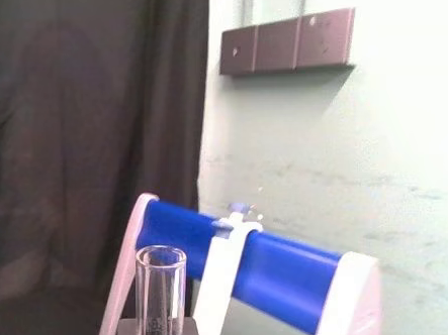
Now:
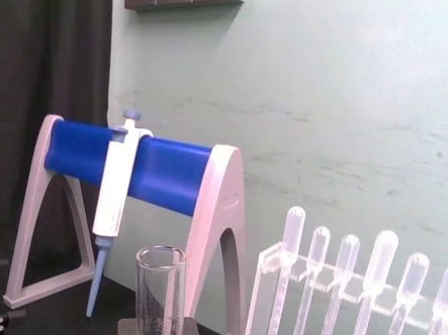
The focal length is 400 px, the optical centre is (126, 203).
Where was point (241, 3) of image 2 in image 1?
[351, 68]
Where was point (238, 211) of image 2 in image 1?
[372, 333]
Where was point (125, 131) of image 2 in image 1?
[231, 228]
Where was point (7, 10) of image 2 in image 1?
[103, 81]
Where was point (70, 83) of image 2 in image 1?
[161, 148]
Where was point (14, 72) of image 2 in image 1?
[107, 139]
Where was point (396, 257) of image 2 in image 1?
out of view
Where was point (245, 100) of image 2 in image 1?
[357, 171]
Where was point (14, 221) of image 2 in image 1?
[98, 287]
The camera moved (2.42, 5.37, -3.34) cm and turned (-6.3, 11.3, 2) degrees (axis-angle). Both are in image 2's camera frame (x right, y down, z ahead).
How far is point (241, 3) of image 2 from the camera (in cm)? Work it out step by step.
Match in image 1: (351, 68)
Lens distortion: small
With the camera's turn undone = (351, 68) rotated by (6.3, -11.3, -2) degrees = (258, 25)
Shift in y = 25 - 3 = 22 px
Pixels from centre = 25 - 203 = -178 px
Depth = (focal length * move down - pixels from centre * move ahead) / shift = (400 * 5.37 - (-178) * (-3.34)) / 22 = (2148 - 594.52) / 22 = 1553.48 / 22 = 70.6 cm
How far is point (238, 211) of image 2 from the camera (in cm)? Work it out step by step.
Match in image 1: (372, 333)
Lens distortion: small
With the camera's turn undone = (372, 333) rotated by (6.3, -11.3, -2) degrees = (272, 270)
Shift in y = 270 - 211 = 59 px
Pixels from centre = 270 - 203 = 67 px
Depth = (focal length * move down - pixels from centre * move ahead) / shift = (400 * 5.37 - 67 * (-3.34)) / 59 = (2148 - (-223.78)) / 59 = 2371.78 / 59 = 40.2 cm
